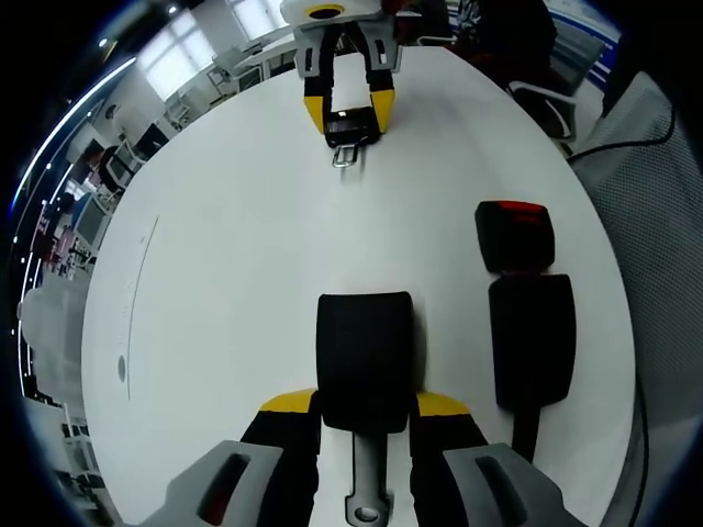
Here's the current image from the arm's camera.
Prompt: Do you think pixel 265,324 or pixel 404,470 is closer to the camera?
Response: Pixel 404,470 sits closer.

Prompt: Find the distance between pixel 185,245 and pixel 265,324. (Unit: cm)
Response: They're about 15.6 cm apart.

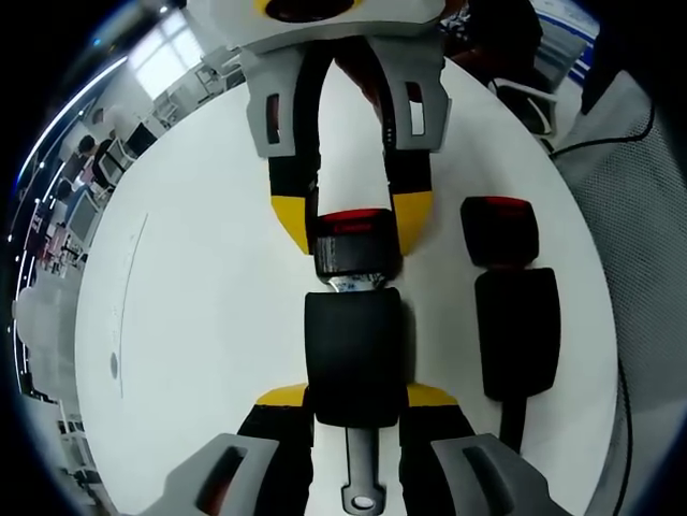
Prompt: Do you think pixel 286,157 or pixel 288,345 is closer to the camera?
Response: Pixel 286,157 sits closer.

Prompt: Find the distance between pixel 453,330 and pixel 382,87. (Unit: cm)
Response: They're about 13.9 cm apart.

